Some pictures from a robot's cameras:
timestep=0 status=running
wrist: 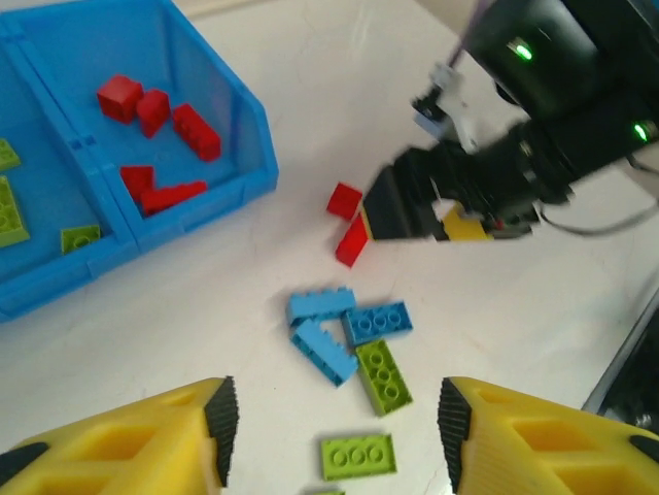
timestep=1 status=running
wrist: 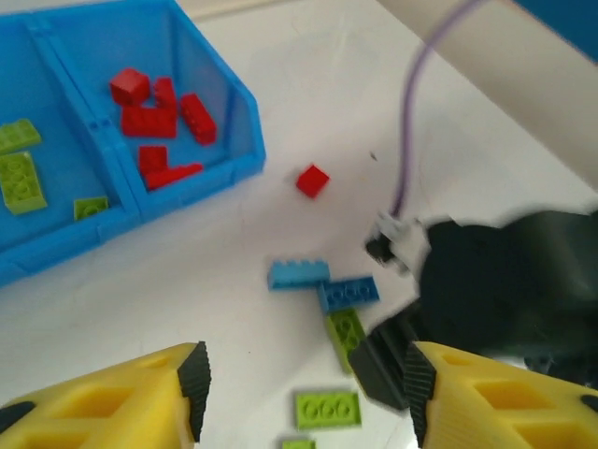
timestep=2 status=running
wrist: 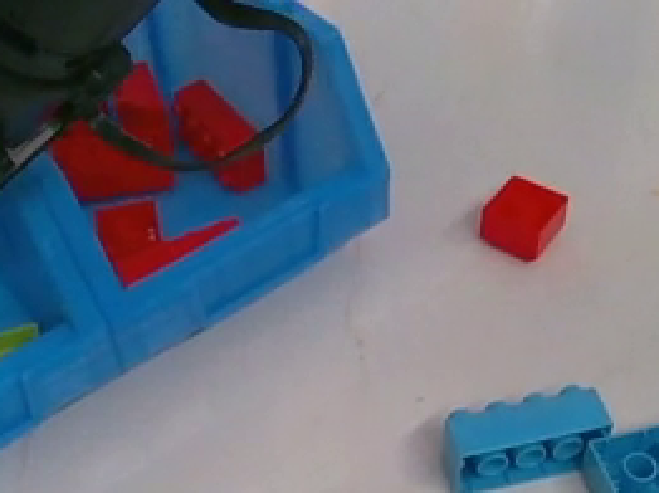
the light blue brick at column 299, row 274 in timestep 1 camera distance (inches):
15.4
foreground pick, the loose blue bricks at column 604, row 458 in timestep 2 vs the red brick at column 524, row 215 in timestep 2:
loose blue bricks
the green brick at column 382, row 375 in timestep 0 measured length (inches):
2.5
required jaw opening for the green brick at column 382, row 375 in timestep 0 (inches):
1.4
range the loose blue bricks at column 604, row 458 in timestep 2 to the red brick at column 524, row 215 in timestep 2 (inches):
5.4
